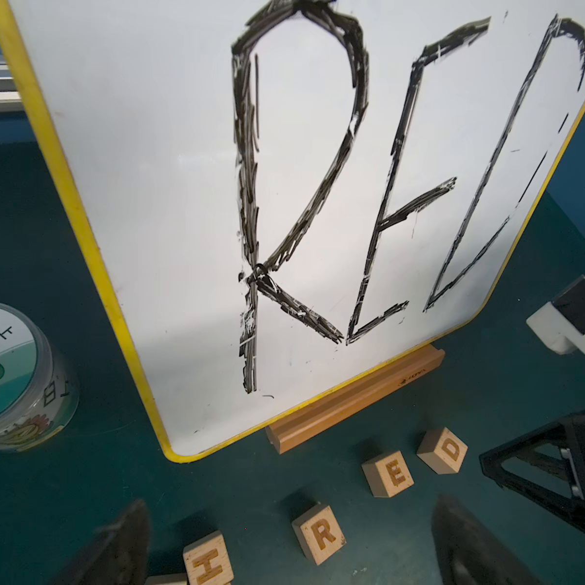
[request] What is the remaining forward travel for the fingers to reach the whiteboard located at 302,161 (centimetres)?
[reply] 10.3 cm
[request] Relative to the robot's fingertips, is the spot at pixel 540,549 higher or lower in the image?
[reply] lower
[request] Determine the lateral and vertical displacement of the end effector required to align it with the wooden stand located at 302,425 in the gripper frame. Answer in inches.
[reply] right 0.5 in and down 4.0 in
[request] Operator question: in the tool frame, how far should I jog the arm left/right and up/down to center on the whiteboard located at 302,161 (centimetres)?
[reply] right 0.7 cm and up 8.0 cm
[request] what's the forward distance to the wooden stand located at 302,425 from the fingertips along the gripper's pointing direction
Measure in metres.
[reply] 0.134 m
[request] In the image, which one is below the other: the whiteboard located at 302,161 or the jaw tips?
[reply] the jaw tips
